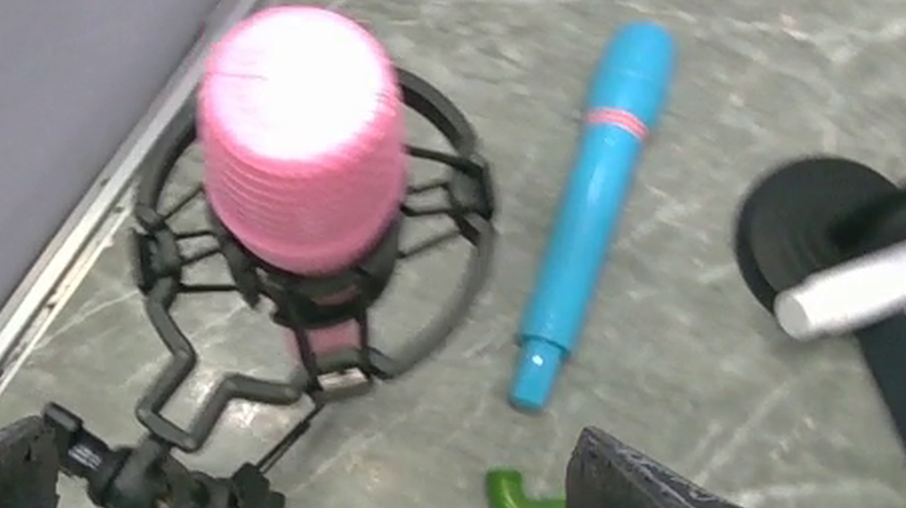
Q: Hit the blue microphone @ (635, 65) sideways toward the farthest side edge of the frame. Which way is that, right or left? Answer in JSON.
A: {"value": "left"}
Q: Suppose the photo fades out column by column, beginning on the left. Is the blue microphone @ (635, 65) gone before the middle of the picture? Answer in JSON.
A: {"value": "no"}
